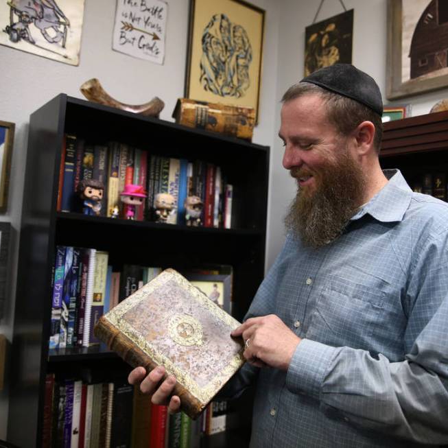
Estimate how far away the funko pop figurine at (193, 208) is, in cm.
175.4
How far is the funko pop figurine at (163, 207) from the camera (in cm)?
164.0
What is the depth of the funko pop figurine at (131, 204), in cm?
156.1
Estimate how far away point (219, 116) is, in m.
1.70
